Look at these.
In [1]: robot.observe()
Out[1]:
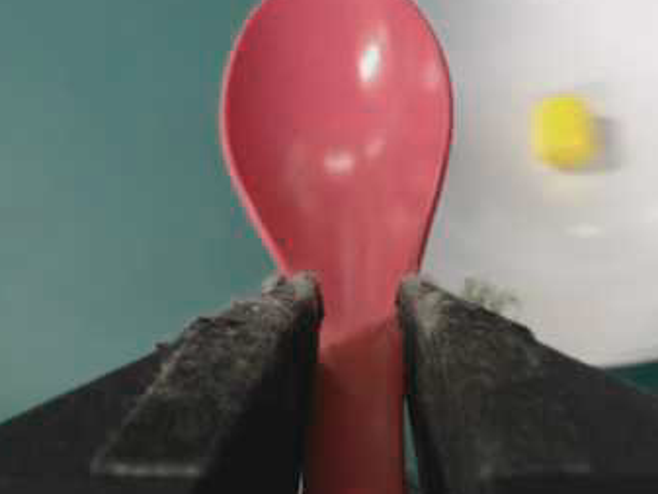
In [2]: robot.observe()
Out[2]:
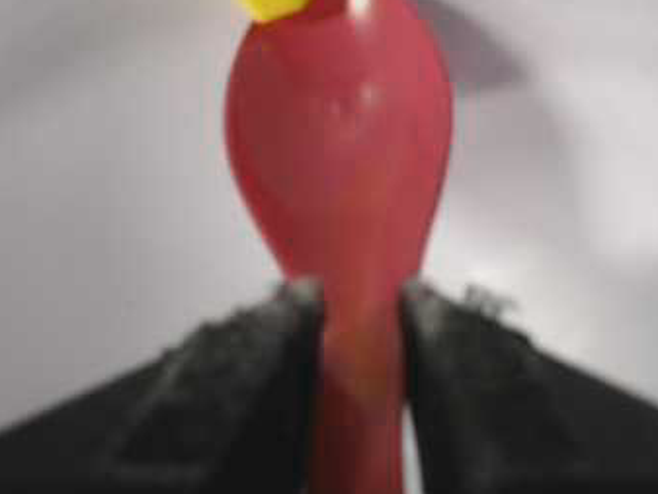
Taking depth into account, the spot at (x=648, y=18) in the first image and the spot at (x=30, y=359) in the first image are 19.6 centimetres apart.
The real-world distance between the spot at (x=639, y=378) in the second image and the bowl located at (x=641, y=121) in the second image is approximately 4.2 centimetres.
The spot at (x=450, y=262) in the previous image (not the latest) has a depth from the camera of 30.9 centimetres.
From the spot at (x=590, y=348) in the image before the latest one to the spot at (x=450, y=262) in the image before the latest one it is 5.1 centimetres.
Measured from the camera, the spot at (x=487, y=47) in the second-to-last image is 34.2 centimetres away.
